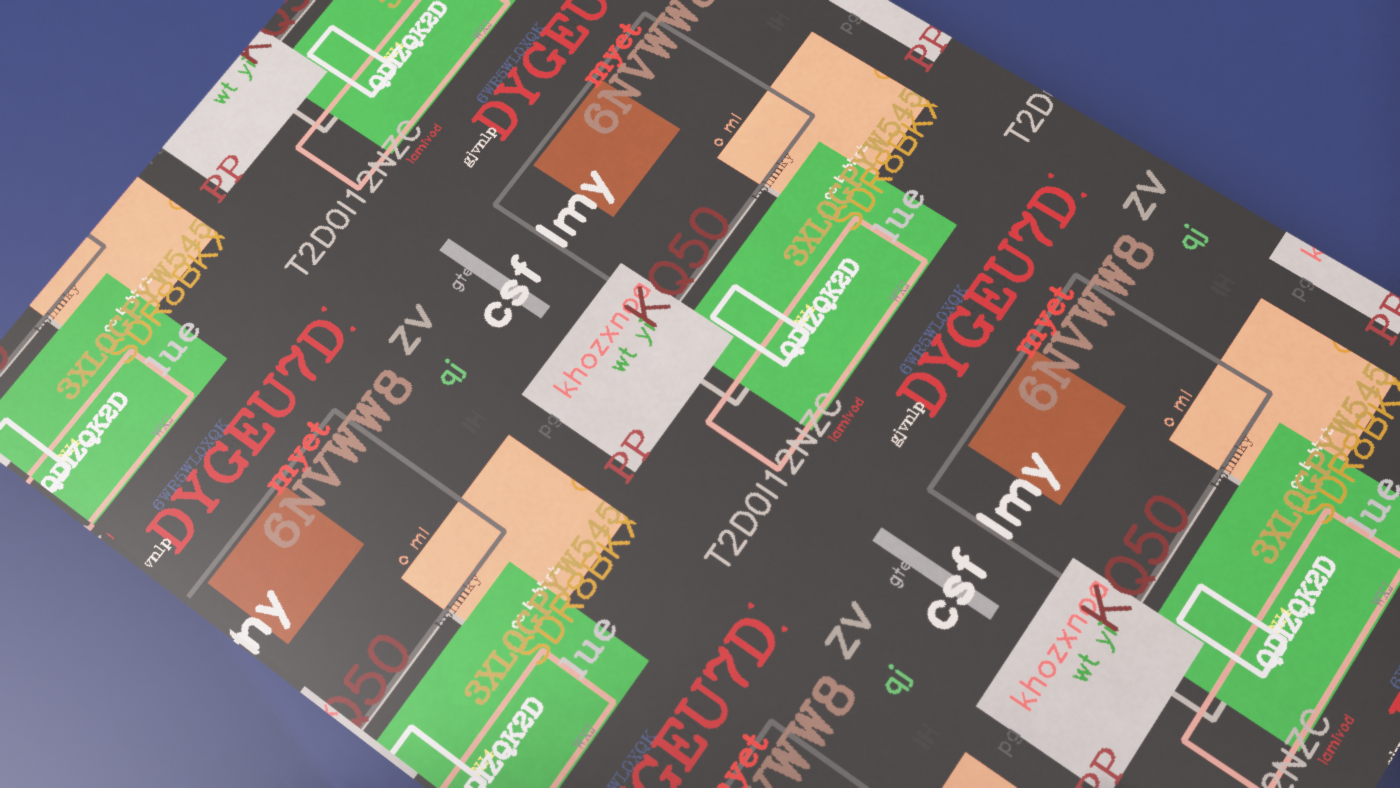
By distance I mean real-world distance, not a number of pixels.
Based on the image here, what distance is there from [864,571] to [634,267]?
0.052m

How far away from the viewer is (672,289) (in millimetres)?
211

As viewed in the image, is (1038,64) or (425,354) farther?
(1038,64)

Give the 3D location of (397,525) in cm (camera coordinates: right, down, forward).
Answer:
(-4.0, 1.7, 20.4)

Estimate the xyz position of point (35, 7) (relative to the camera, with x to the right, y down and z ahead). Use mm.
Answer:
(-105, -61, 246)

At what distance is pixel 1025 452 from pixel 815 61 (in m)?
0.063

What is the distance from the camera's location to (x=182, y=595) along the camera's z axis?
20.5 cm

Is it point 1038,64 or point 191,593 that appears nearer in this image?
point 191,593

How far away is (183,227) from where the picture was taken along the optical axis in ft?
0.717

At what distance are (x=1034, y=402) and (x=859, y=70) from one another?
0.175 ft

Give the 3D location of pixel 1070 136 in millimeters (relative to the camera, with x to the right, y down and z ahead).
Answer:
(51, -35, 213)

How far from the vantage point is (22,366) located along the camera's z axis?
0.214 meters

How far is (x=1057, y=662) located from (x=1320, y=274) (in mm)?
63

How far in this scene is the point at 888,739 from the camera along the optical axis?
193 mm

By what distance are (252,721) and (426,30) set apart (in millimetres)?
100

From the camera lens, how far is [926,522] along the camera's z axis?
200mm

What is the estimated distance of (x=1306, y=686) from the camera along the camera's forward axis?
0.627ft

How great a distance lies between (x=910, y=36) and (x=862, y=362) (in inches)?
1.91

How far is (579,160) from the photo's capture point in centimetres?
21.7

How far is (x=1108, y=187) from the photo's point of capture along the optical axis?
21.1 centimetres
